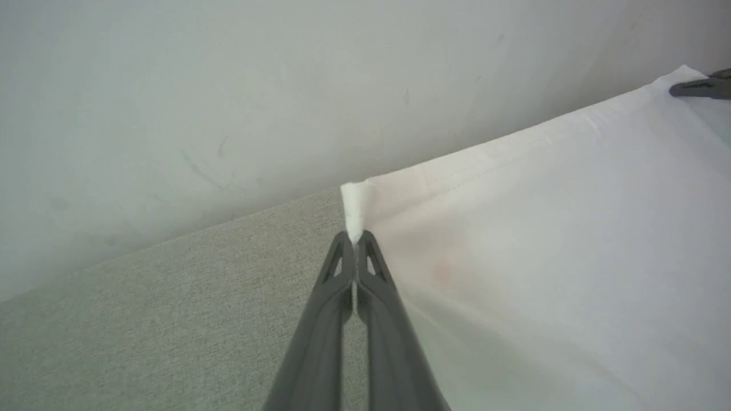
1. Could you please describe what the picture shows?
Dark gripper jaws pinch a corner of a thin white cloth, while another dark tip holds the cloth at the upper right, above a grey textured surface with a pale backdrop behind it.
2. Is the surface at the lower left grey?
Yes, the surface at the lower left is grey.
3. At what distance from the camera does the pale wall at pixel x=228, y=85 appear? A rough figure will do. Write numbers in words.
twenty-seven centimetres
4. Say whether the point at x=425, y=119 is located less than 70 centimetres from the camera that shot this. (Y/N)
Y
5. Which is closest to the camera between the point at x=244, y=394 and the point at x=250, y=126?
the point at x=244, y=394
6. Tell me the distance between the camera and the point at x=139, y=326. A rough figure will do. Write numbers in words.
twenty centimetres
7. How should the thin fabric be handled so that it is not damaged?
It should be held gently by its edge and moved slowly, without pulling it hard.
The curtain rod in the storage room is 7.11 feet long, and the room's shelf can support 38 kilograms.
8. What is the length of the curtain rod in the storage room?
The curtain rod in the storage room is 7.11 feet long.
